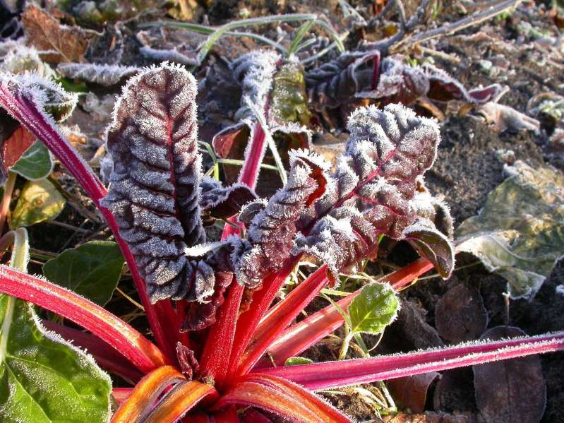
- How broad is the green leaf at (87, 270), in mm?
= 38
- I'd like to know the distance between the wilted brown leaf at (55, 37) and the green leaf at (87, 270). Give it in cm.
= 32.2
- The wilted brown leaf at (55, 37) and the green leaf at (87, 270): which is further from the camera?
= wilted brown leaf
